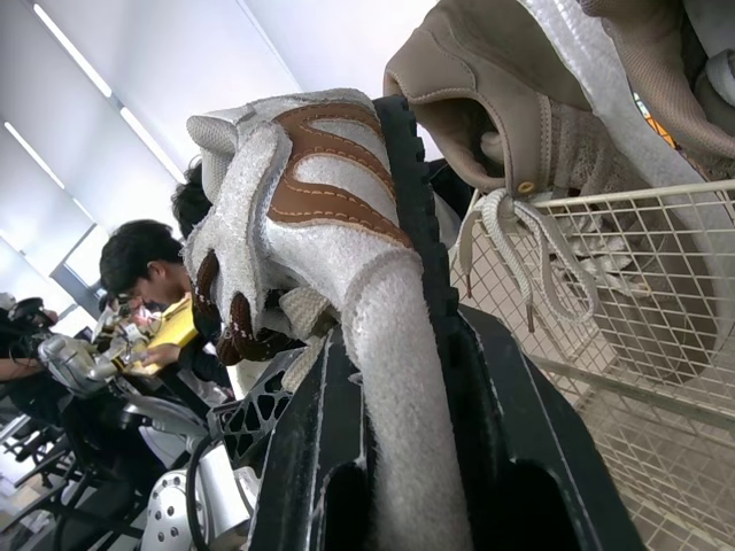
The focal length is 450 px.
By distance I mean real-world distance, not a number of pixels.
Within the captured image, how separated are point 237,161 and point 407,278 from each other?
2.10 inches

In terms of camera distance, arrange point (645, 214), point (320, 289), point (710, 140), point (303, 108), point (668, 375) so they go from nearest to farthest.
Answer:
point (320, 289)
point (303, 108)
point (710, 140)
point (645, 214)
point (668, 375)

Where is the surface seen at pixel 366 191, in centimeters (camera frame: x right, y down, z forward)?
(0.0, -1.6, 8.0)

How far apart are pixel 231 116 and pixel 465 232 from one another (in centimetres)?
20.6

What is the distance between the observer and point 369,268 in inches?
2.47

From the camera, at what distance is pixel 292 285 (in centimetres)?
8.8

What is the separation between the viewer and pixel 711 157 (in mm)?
158

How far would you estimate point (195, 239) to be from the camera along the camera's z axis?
0.103 meters

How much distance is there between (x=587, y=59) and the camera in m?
0.228

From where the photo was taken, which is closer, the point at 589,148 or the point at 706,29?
the point at 706,29

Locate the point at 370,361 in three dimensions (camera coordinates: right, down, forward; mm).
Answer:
(0, 11, 59)

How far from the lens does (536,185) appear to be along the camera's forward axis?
240 mm

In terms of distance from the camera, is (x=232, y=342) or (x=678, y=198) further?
(x=678, y=198)

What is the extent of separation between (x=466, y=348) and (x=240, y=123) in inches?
3.13

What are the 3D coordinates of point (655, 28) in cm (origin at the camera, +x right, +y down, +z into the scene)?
(10.0, -8.7, 15.3)

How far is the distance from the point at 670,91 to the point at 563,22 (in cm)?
9.4

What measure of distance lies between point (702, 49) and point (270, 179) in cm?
16.4

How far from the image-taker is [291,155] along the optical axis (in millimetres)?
91

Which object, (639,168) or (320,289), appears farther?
(639,168)

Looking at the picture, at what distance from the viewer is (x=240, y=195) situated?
0.088m

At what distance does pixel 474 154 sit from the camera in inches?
10.57

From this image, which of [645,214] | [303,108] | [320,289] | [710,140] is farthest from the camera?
[645,214]

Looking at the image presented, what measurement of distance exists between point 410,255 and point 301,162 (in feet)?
0.117
